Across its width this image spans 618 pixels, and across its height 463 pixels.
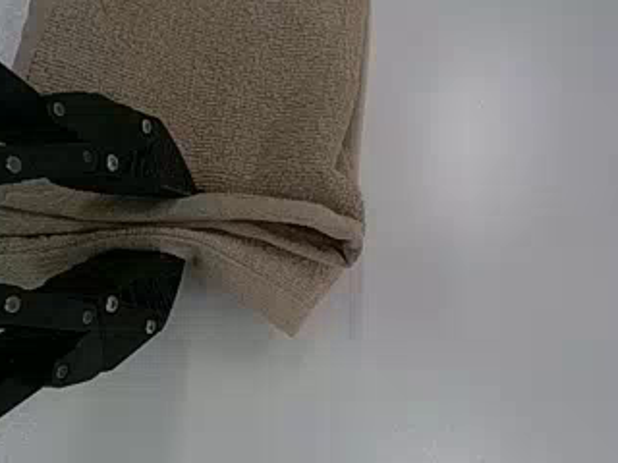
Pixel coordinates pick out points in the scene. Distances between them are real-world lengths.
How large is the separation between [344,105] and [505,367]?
173mm

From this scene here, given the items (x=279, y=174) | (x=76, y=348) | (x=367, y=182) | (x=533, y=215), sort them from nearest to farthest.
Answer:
(x=76, y=348)
(x=279, y=174)
(x=367, y=182)
(x=533, y=215)

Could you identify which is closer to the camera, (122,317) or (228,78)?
(122,317)

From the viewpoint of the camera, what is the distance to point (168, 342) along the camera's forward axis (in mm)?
188

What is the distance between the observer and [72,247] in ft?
0.603

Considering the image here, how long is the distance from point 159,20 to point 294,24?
0.228 ft

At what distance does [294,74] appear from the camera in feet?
0.713

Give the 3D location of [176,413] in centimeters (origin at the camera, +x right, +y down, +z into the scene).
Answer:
(-5.6, 7.7, 18.0)

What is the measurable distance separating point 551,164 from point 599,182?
1.90 inches

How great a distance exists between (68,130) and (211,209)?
0.068m

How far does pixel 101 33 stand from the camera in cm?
21.0

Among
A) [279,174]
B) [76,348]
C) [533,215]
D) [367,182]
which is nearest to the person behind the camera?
[76,348]

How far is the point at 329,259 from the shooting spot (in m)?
0.203

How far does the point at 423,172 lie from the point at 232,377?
15.8 cm

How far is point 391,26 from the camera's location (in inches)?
10.67

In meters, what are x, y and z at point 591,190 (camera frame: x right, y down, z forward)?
(0.208, -0.031, 0.297)

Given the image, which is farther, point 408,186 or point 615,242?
point 615,242

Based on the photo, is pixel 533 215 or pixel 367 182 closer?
pixel 367 182

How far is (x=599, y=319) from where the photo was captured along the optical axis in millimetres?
269

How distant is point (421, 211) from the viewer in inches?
9.61

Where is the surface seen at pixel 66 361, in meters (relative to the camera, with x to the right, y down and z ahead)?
(-0.072, 0.039, 0.127)

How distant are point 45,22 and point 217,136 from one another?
9.7cm

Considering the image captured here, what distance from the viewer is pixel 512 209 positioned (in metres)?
0.267
